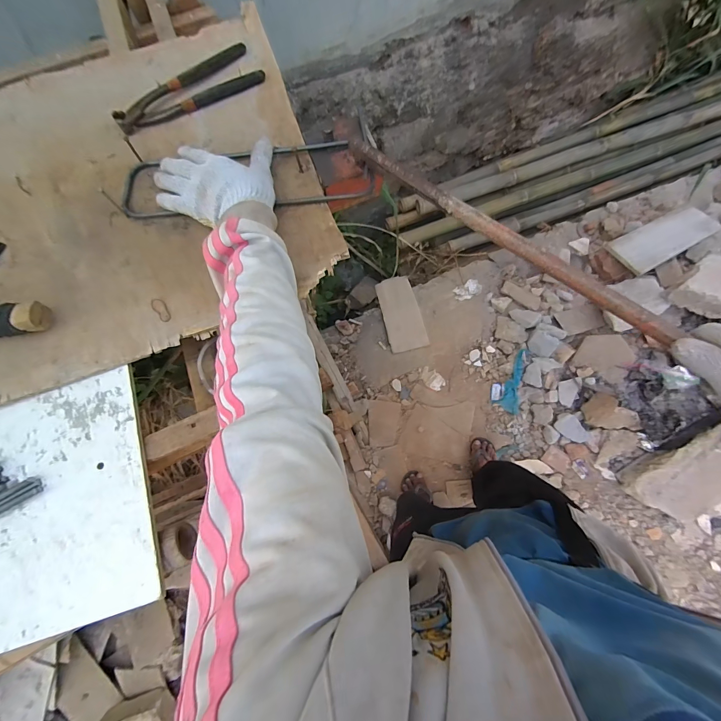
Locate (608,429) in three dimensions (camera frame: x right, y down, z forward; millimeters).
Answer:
(938, 261, 1285)

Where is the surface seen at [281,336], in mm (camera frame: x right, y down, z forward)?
(-71, -22, 317)

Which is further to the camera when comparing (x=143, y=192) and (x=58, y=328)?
(x=143, y=192)

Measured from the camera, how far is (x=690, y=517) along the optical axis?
1.17m

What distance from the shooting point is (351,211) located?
1.80m

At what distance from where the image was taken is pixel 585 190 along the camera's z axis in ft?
5.89

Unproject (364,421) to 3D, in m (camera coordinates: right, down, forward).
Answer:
(0.018, 0.242, 1.376)

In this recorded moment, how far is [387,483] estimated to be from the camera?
1332 millimetres

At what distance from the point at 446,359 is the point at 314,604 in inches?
52.94

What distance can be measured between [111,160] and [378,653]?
0.67 metres

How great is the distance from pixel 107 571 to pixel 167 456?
131mm

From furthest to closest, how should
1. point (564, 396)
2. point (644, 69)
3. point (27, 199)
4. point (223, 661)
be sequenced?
point (644, 69)
point (564, 396)
point (27, 199)
point (223, 661)

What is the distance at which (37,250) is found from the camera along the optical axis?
18.84 inches

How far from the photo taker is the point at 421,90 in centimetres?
143.9

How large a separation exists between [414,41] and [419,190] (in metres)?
1.32

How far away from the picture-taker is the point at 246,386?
0.915ft

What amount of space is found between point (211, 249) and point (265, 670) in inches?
14.40

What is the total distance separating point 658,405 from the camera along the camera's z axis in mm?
1274

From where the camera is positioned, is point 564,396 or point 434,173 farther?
point 434,173

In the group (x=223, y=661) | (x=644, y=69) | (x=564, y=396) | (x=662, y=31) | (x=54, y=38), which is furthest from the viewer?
(x=644, y=69)

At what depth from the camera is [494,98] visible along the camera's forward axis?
1562mm

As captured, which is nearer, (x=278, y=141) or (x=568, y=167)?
(x=278, y=141)

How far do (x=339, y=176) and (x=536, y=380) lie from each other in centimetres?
119.9
